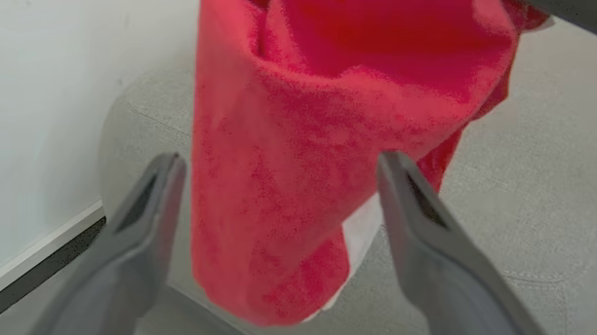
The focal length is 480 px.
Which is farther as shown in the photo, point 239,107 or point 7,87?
point 7,87

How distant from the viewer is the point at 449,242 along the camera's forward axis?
0.266 ft

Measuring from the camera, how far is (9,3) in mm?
515

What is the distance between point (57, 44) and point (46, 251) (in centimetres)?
31.4

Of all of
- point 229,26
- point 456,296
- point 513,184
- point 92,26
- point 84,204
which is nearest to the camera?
point 456,296

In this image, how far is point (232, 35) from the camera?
0.139m

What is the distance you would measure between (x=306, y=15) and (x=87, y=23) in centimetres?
58.0

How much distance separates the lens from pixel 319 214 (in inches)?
6.21

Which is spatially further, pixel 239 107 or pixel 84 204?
pixel 84 204

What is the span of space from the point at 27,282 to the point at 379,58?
0.730 m

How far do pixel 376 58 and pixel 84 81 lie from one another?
610 millimetres

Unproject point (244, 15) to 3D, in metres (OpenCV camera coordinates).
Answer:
(-0.017, -0.047, 0.142)

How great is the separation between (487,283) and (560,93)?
57.9cm

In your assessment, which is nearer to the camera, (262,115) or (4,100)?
(262,115)

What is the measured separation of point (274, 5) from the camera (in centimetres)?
14.0

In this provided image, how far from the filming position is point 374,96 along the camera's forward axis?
13.8 cm

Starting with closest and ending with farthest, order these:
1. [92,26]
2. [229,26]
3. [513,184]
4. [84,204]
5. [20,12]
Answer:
[229,26]
[513,184]
[20,12]
[92,26]
[84,204]

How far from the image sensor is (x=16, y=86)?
0.566 metres

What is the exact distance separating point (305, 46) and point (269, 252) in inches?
2.89

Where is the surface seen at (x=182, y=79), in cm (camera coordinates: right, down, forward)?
(-13.8, -10.6, 55.6)

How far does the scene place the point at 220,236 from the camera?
7.05 inches

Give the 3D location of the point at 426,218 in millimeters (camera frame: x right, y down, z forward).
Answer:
(23, 9, 88)

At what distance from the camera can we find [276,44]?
141 mm
